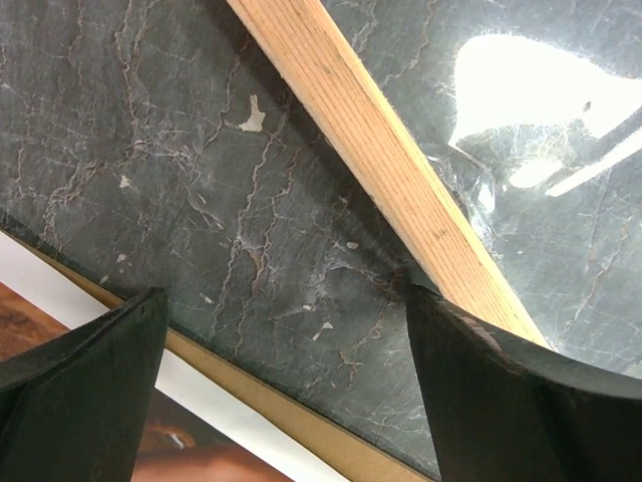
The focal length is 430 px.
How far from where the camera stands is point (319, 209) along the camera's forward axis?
0.465 feet

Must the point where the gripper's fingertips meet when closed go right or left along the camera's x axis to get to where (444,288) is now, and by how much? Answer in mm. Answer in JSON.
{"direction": "right", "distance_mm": 50}

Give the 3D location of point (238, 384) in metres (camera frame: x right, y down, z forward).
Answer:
(-0.031, 0.053, 0.159)

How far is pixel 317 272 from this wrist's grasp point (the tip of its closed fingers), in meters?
0.014

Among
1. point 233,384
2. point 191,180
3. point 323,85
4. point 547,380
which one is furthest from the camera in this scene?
point 233,384

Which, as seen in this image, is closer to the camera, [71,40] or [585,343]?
[71,40]

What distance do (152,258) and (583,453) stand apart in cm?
12.6

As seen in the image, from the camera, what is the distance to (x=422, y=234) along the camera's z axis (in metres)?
0.128

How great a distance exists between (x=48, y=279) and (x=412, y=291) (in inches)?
4.81

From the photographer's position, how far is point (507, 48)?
129mm

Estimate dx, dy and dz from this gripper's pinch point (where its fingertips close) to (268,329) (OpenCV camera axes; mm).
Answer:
(-7, 13, 7)

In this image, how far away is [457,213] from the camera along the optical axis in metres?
0.137

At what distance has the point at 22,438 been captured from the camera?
6.5cm

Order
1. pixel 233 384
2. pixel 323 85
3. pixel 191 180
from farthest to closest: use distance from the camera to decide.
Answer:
pixel 233 384, pixel 191 180, pixel 323 85

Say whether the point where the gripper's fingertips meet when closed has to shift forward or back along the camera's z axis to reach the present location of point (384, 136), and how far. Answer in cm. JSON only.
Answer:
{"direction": "back", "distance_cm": 3.0}

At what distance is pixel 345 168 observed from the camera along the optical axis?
13.8 cm

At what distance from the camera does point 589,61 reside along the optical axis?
13.2 centimetres

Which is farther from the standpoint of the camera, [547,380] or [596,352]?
[596,352]

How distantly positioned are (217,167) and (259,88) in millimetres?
27

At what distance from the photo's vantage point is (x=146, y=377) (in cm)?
12.3

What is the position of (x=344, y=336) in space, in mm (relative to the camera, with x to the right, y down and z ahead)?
(8, 35, 158)

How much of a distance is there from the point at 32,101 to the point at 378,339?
0.138 m

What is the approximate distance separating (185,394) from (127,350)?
0.056 metres

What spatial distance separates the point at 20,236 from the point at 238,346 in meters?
0.083

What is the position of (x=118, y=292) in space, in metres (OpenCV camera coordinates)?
(-0.071, 0.018, 0.147)

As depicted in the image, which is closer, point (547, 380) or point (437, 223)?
point (547, 380)

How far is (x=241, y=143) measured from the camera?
0.133 metres
